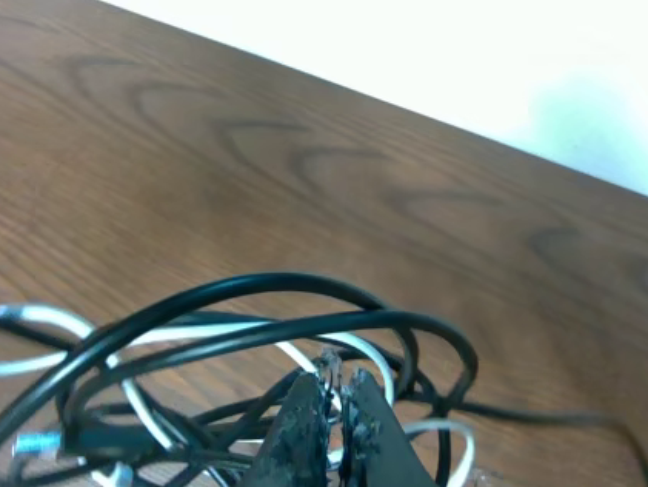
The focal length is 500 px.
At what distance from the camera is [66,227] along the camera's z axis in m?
0.48

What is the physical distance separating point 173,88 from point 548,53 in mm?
380

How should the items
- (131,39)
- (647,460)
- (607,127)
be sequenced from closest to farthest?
1. (647,460)
2. (607,127)
3. (131,39)

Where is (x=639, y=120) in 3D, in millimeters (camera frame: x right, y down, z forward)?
(268, -104, 419)

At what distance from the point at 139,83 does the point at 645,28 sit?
1.577 ft

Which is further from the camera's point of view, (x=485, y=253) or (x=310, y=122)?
(x=310, y=122)

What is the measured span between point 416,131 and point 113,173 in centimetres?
31.5

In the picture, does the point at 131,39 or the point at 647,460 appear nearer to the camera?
the point at 647,460

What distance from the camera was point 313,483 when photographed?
0.06 metres

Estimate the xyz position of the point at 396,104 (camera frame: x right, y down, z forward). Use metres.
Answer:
(0.078, -0.150, 0.535)

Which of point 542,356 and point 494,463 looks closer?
point 494,463

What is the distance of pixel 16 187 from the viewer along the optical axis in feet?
1.65

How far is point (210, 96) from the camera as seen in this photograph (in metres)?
0.55

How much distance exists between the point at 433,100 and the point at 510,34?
113mm

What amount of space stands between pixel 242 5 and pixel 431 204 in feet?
0.92

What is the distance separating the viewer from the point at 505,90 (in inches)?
17.89

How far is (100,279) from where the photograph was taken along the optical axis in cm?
46.2

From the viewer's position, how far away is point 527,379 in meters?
0.42

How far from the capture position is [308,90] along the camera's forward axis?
546 millimetres

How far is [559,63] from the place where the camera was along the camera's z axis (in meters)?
0.41

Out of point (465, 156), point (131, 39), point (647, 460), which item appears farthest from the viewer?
point (131, 39)

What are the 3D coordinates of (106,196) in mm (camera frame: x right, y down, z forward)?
(-216, -47, 496)

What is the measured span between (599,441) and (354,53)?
41.0 cm
